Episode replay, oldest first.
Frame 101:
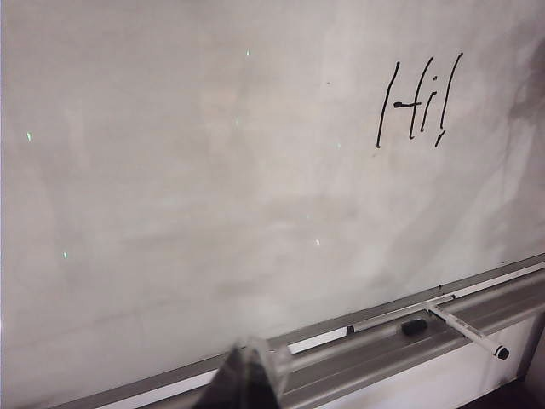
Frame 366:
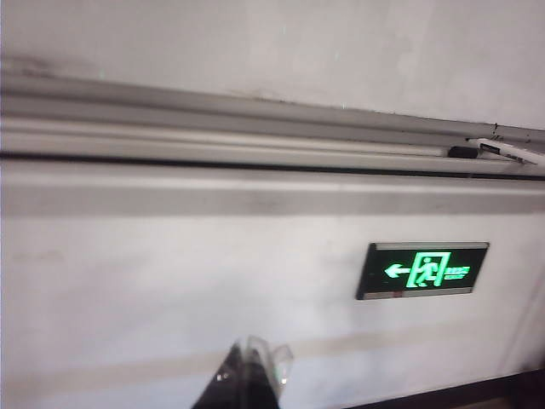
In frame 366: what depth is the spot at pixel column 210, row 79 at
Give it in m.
0.370 meters
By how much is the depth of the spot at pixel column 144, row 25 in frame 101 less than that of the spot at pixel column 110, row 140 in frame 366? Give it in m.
0.085 meters
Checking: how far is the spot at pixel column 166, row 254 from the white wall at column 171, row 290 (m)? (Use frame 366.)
0.087 meters
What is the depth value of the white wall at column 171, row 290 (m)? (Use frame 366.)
0.796 meters
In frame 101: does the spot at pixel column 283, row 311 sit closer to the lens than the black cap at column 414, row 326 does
Yes
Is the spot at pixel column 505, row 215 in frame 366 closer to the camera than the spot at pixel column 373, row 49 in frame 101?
No
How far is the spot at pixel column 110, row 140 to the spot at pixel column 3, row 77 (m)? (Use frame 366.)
0.093 meters
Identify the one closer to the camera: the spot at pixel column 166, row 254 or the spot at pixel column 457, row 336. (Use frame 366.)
The spot at pixel column 166, row 254
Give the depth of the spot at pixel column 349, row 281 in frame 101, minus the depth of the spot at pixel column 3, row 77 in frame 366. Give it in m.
0.165 meters
